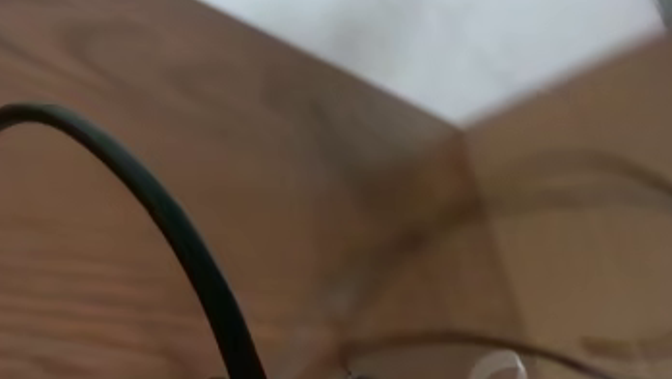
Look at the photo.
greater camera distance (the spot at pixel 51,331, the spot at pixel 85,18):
The spot at pixel 85,18
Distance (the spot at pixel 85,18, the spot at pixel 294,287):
29 centimeters
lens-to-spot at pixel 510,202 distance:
108 centimeters
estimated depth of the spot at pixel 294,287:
58 centimeters
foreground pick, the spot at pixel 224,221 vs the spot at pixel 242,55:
The spot at pixel 224,221
